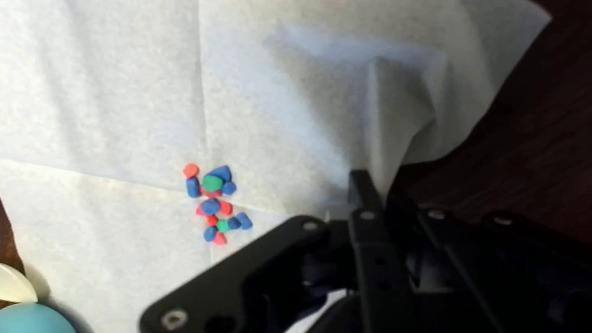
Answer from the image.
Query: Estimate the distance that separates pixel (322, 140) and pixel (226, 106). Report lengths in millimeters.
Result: I get 41 mm.
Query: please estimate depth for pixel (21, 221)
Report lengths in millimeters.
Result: It's roughly 223 mm from the lens.
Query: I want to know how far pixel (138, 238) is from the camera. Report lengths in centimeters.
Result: About 20.7 cm.
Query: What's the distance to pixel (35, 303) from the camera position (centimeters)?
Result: The camera is 24.1 cm from pixel (35, 303).
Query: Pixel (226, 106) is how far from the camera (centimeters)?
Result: Around 16.5 cm.
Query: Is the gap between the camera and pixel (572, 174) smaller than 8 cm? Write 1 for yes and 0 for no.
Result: 0
